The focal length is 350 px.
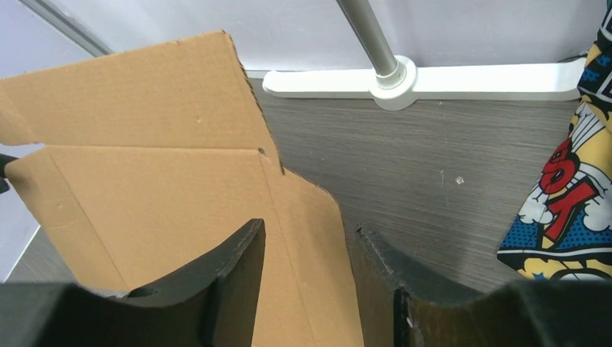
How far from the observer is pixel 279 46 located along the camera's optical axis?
0.499m

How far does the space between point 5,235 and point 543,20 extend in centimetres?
95.4

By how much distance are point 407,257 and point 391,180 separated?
27.8 cm

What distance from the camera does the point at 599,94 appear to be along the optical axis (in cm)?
23.8

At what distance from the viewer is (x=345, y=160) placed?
1.340 feet

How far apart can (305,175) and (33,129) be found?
0.262m

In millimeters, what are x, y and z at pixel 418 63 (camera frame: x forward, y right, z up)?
(415, 133, 130)

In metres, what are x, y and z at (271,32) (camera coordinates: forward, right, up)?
(0.480, -0.046, 0.190)

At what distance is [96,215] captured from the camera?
0.992 ft

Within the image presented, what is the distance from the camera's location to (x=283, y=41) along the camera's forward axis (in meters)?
0.485

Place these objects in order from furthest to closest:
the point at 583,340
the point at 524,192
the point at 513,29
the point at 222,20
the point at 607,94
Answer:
the point at 222,20 > the point at 513,29 > the point at 524,192 > the point at 607,94 > the point at 583,340

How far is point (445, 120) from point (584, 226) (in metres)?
0.163

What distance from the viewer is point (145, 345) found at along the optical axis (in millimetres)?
49

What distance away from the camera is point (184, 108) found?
0.173 meters

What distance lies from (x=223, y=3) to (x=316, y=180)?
265 millimetres

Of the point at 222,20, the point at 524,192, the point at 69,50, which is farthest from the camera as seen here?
the point at 69,50

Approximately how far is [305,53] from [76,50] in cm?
56.1

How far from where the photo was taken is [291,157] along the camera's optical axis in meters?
0.450

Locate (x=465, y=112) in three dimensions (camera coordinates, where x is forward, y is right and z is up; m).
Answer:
(0.362, 0.166, 0.063)

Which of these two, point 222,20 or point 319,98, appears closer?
point 319,98

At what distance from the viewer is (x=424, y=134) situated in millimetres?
374

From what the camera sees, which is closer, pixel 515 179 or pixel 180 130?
pixel 180 130

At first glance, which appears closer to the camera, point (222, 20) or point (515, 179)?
point (515, 179)
